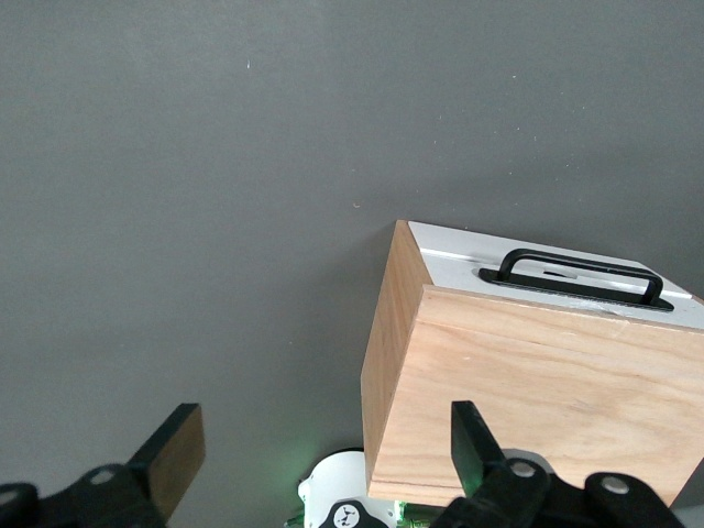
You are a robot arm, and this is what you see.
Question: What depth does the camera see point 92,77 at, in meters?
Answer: Close to 0.480 meters.

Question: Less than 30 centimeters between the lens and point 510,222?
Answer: no

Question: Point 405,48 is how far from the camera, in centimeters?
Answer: Point 405,48 sits about 47.8 centimeters away.

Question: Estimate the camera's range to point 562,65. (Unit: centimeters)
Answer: Point 562,65 sits about 48.8 centimeters away.

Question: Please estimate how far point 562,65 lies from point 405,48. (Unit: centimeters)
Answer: Straight line: 18.4 centimeters.

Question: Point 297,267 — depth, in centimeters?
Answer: That's 57.7 centimeters.

